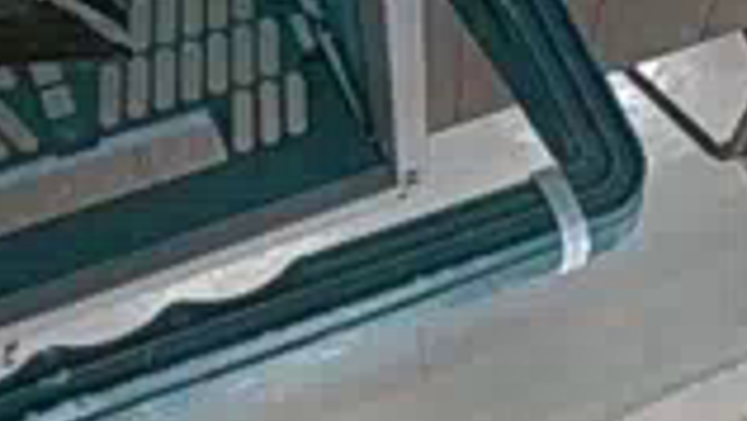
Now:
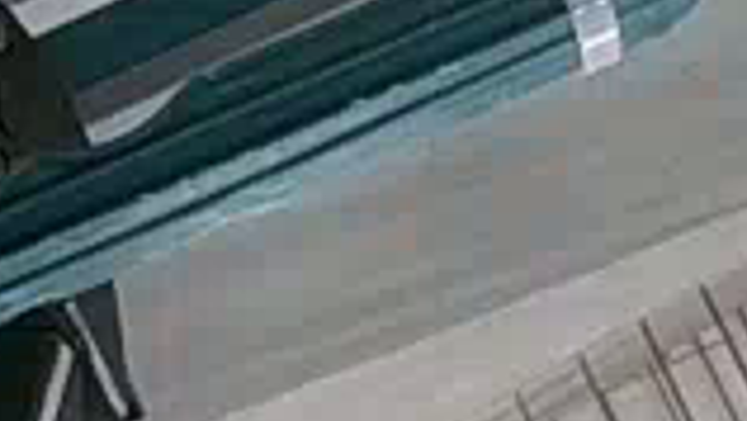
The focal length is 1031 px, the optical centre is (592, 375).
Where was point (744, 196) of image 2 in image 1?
[737, 352]
